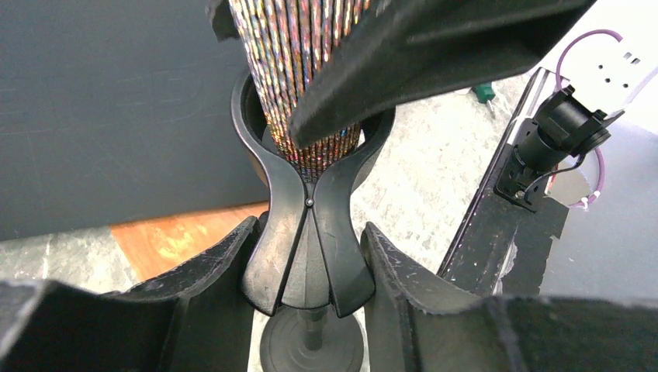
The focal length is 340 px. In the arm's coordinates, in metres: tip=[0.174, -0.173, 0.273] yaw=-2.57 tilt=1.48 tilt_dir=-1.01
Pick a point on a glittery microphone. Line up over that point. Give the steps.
Glittery microphone: at (293, 30)
Going straight down, the gripper lands at: (314, 227)
Offset right in the image ≈ -0.013 m
Offset up in the image ≈ 0.000 m
Image right, in the arm's axes = (cos(yaw), sin(yaw)) = (cos(-2.57), sin(-2.57)) = (-0.841, -0.541)
Image up, in the arm's axes = (-sin(yaw), cos(yaw)) = (0.541, -0.841)
Move = offset right · image right + offset up · image up = -0.013 · (-0.841, -0.541) + 0.000 · (0.541, -0.841) = (0.011, 0.007) m
Target = tip + move = (0.174, -0.173) + (0.011, 0.007) = (0.185, -0.166) m
Distance to move = √(0.011² + 0.007²) = 0.013 m
Lined up before moving (within 0.02 m)? 0.013 < 0.02, so yes
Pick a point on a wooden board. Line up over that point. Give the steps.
Wooden board: at (161, 242)
Going straight down, the gripper lands at: (314, 227)
Offset right in the image ≈ -0.159 m
Offset up in the image ≈ 0.093 m (measured in the arm's xy plane; from this camera angle, the point appears below the landing spot)
Image right, in the arm's axes = (cos(yaw), sin(yaw)) = (cos(-2.57), sin(-2.57)) = (-0.841, -0.541)
Image up, in the arm's axes = (-sin(yaw), cos(yaw)) = (0.541, -0.841)
Move = offset right · image right + offset up · image up = -0.159 · (-0.841, -0.541) + 0.093 · (0.541, -0.841) = (0.184, 0.008) m
Target = tip + move = (0.174, -0.173) + (0.184, 0.008) = (0.358, -0.165) m
Distance to move = √(0.184² + 0.008²) = 0.184 m
Lined up before moving (within 0.02 m)? 0.184 ≥ 0.02, so no
